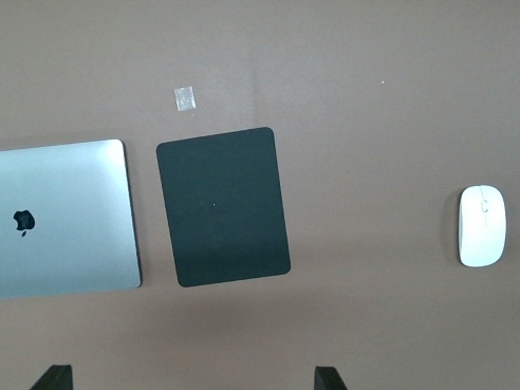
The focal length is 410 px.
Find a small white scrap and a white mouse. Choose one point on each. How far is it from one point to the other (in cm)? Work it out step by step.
Small white scrap: pixel (185, 97), depth ≈ 56.0 cm
White mouse: pixel (483, 206), depth ≈ 54.8 cm
Difference across the image ≈ 42.9 cm
Depth difference = 56.0 - 54.8 = 1.2 cm
Distance = √(difference across the image² + depth difference²) = √(42.9² + 1.2²) = 42.9 cm
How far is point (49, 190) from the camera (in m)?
0.58
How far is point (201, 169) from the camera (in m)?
0.57
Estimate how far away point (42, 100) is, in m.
0.57
